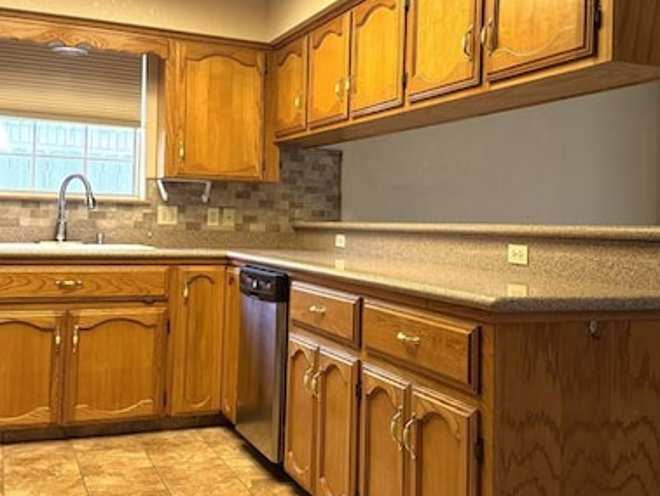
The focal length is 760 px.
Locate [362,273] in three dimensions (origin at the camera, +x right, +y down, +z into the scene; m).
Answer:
(0.11, 0.08, 2.48)

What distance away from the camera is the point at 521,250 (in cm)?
267

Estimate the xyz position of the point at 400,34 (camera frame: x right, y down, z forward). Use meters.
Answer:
(0.29, -0.88, 3.08)

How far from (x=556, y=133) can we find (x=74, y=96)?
3.18 metres

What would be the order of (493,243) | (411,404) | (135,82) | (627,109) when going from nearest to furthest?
1. (411,404)
2. (493,243)
3. (135,82)
4. (627,109)

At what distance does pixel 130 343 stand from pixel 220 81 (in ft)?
5.08

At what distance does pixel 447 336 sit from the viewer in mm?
1950

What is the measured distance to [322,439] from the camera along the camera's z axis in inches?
106

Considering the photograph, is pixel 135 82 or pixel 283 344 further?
pixel 135 82

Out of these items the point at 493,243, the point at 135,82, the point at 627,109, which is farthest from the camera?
the point at 627,109

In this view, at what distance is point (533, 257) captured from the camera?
2.60 meters

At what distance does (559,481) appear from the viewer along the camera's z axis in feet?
6.18

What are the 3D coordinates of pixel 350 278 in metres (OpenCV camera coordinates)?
(0.07, 0.10, 2.46)

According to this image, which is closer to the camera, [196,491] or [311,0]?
[196,491]

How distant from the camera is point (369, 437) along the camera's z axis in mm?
2370

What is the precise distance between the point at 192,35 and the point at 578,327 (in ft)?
9.97

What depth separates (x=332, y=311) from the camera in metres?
2.62

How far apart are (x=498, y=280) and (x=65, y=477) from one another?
1.95 meters

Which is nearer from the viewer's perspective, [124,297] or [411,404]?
[411,404]

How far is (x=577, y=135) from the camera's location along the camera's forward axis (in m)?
5.35

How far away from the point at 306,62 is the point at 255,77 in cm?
49

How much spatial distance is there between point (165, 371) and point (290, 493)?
3.64ft

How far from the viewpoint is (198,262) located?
385cm
